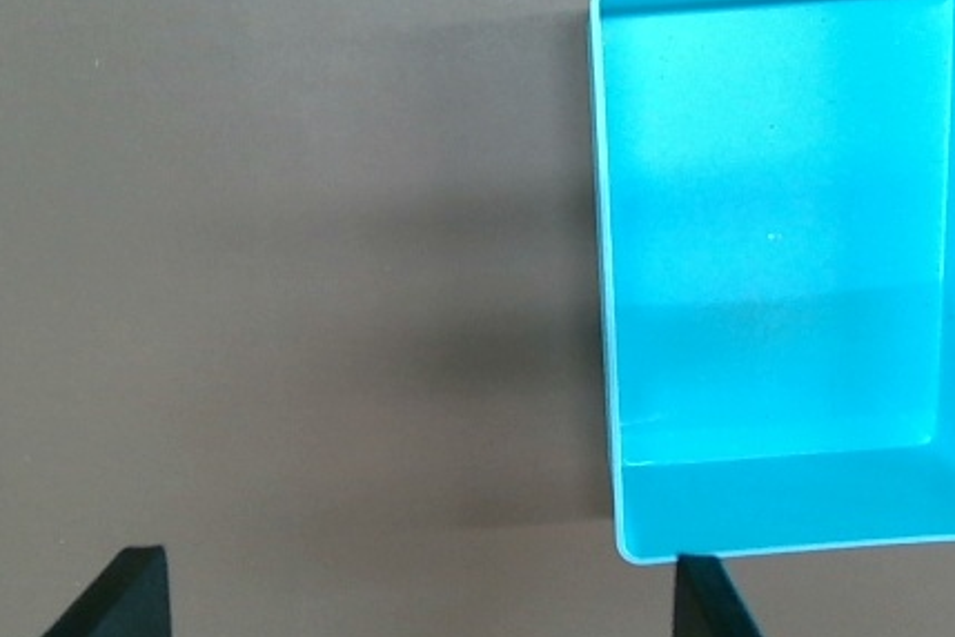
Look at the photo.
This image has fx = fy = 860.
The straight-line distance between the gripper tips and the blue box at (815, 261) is 44.8 centimeters.
